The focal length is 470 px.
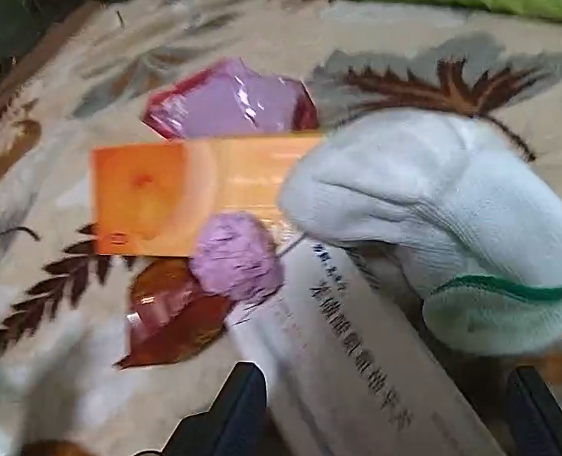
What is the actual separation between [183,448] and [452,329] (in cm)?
8.6

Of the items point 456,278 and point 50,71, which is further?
point 50,71

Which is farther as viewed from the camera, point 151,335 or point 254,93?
point 254,93

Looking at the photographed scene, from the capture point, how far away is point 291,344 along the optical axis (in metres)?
0.149

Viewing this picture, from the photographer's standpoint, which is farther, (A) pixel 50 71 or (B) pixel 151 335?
(A) pixel 50 71

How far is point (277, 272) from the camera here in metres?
0.158

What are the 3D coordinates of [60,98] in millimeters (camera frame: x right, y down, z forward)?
(-226, -128, 423)

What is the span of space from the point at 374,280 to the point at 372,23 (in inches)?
8.83

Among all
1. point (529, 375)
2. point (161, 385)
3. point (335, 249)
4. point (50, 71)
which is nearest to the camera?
point (529, 375)

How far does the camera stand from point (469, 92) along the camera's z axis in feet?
0.721

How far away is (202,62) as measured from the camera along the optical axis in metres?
0.342

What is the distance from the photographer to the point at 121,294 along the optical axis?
8.97 inches

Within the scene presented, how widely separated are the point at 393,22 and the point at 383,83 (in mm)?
75

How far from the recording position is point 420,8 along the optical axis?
0.962 feet

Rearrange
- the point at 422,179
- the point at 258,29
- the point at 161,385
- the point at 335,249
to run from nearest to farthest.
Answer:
the point at 422,179, the point at 335,249, the point at 161,385, the point at 258,29

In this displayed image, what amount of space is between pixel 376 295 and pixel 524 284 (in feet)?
0.152

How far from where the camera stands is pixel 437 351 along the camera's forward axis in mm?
145

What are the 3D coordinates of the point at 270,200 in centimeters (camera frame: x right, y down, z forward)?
(-0.4, -1.0, 17.4)

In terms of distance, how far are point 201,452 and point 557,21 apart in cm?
28.8

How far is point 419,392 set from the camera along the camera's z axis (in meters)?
0.120

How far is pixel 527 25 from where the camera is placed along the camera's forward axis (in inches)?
9.40

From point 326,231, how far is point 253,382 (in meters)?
0.053

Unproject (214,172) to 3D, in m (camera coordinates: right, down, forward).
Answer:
(-0.026, -0.021, 0.180)
